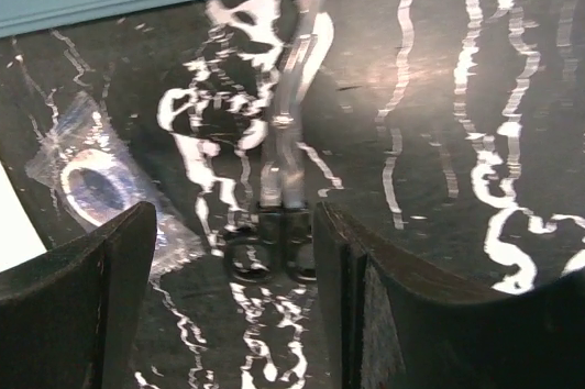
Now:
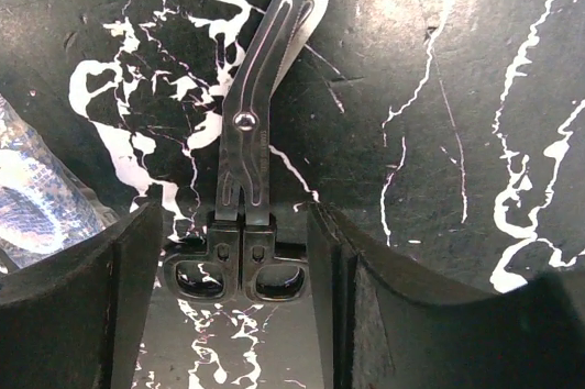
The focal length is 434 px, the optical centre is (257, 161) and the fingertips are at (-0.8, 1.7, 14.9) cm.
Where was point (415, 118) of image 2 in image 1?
[400, 113]
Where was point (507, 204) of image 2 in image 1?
[486, 178]
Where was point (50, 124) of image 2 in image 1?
[144, 138]
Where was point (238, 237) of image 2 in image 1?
[279, 220]
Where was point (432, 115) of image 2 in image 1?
[412, 110]
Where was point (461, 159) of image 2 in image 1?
[439, 143]
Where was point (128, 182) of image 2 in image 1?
[196, 181]
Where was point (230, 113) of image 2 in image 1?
[270, 117]
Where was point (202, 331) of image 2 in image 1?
[253, 321]
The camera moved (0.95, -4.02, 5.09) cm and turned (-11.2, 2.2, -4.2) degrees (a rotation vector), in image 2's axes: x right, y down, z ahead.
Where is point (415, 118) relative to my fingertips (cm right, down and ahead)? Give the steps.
Same point in image 1: (400, 113)
Lens distortion: small
Corrected for the turn = (400, 113) rotated by (11.2, -2.2, 4.2) degrees = (393, 36)
Parallax in y = 36 − 118 = -82 px
Pixels from centre = 36 − 161 = -125 px
Depth = (focal length × move down − pixels from centre × move ahead) ÷ parallax = (434 × (-4.02) − (-125) × 5.09) ÷ (-82) = (-1744.68 − (-636.25)) ÷ (-82) = -1108.43 ÷ (-82) = 13.5 cm
Right of the camera = (x − centre x) × depth ÷ focal length = (415 − 257) × 13.5 ÷ 434 = 4.9 cm
Down from the camera = (y − centre y) × depth ÷ focal length = (118 − 161) × 13.5 ÷ 434 = -1.3 cm
From the fingertips = (right, down, depth) − fingertips = (4.9, -1.3, 13.5) − (-0.8, 1.7, 14.9) = (5.7, -3.0, -1.4) cm
Between the fingers? no
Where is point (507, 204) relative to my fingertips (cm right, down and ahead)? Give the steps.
Same point in image 1: (486, 178)
Lens distortion: small
Corrected for the turn = (486, 178) rotated by (11.2, -2.2, 4.2) degrees = (468, 109)
Parallax in y = 109 − 204 = -95 px
Pixels from centre = 109 − 161 = -52 px
Depth = (focal length × move down − pixels from centre × move ahead) ÷ parallax = (434 × (-4.02) − (-52) × 5.09) ÷ (-95) = (-1744.68 − (-264.68)) ÷ (-95) = -1480 ÷ (-95) = 15.6 cm
Right of the camera = (x − centre x) × depth ÷ focal length = (507 − 257) × 15.6 ÷ 434 = 9.0 cm
Down from the camera = (y − centre y) × depth ÷ focal length = (204 − 161) × 15.6 ÷ 434 = 1.5 cm
From the fingertips = (right, down, depth) − fingertips = (9.0, 1.5, 15.6) − (-0.8, 1.7, 14.9) = (9.8, -0.2, 0.7) cm
Between the fingers? no
